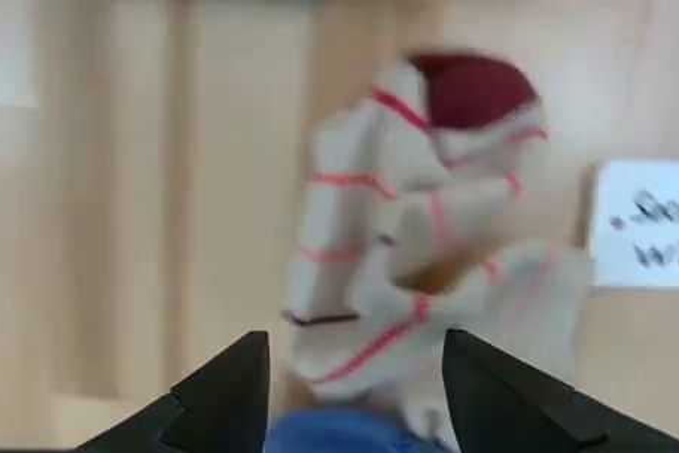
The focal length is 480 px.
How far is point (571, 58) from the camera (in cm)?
12.9
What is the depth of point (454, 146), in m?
0.123
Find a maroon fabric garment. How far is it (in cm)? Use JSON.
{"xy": [477, 88], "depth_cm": 12.2}
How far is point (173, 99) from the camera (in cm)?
14.8
